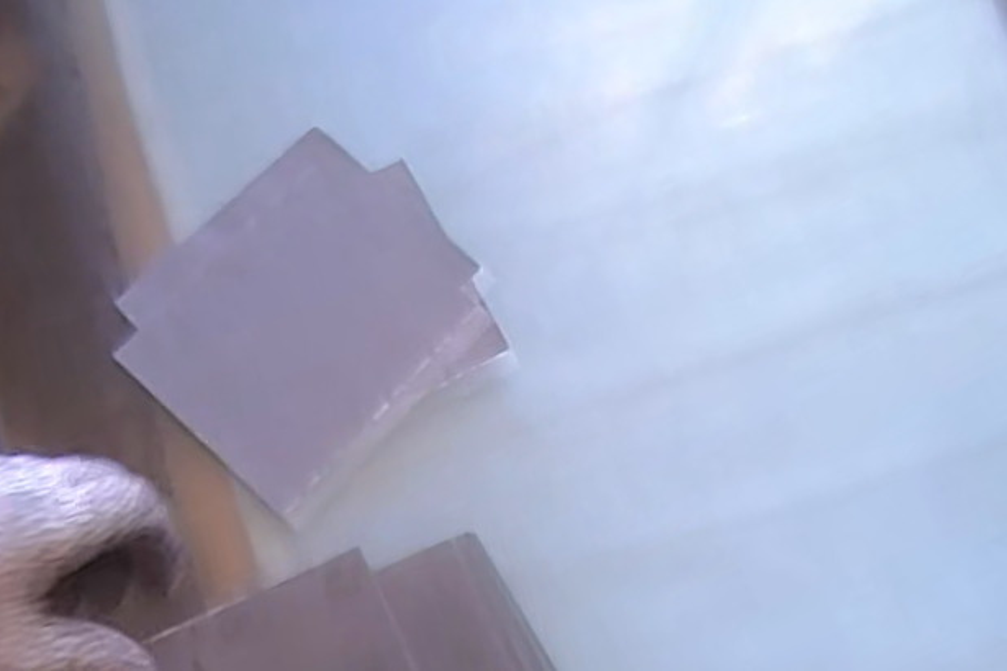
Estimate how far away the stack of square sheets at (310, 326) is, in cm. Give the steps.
Edges: (154, 398), (413, 177)
Real size ≈ 14.6 cm
Size in pixels = √((413 - 154)² + (398 - 177)²) = 340 px
Focal length ≈ 1060 px
Depth = focal length · real size / size in pixels = 1060 · 14.6 / 340 = 45.5 cm
